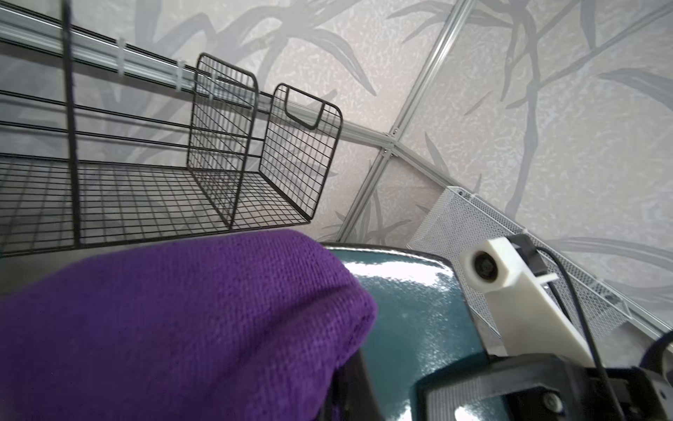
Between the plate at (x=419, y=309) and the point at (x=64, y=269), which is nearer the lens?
point at (x=64, y=269)

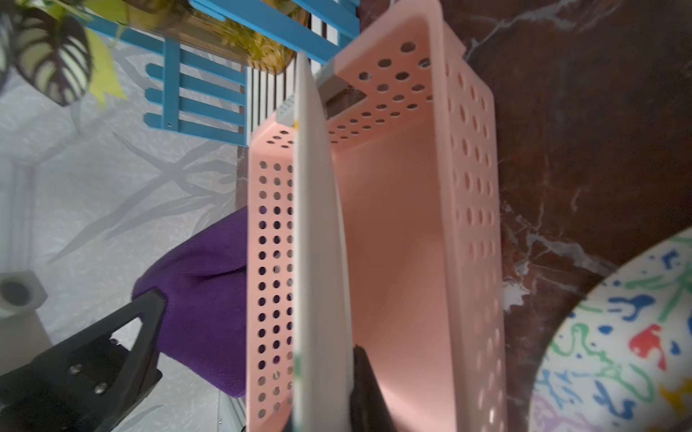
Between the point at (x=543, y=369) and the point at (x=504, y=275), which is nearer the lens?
point at (x=543, y=369)

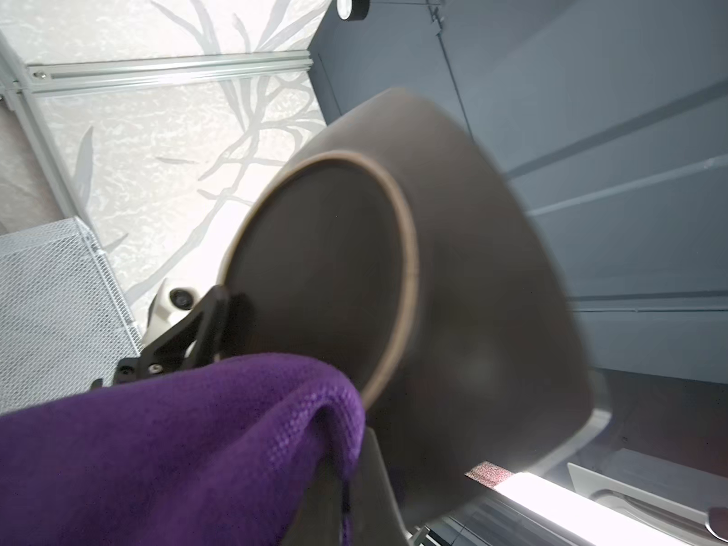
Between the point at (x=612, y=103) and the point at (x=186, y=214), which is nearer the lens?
point at (x=186, y=214)

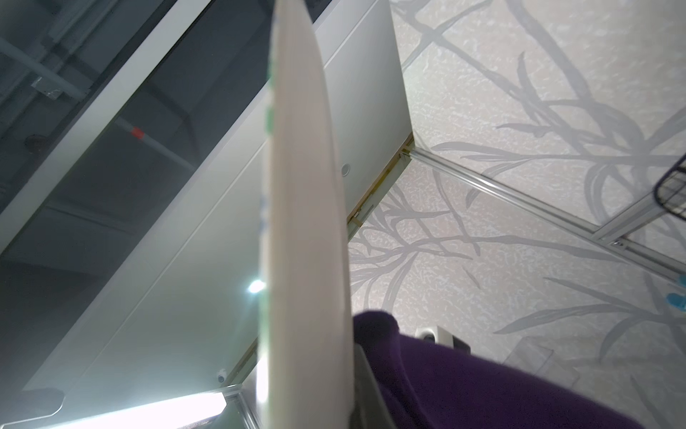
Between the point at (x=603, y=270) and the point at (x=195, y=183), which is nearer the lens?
point at (x=603, y=270)

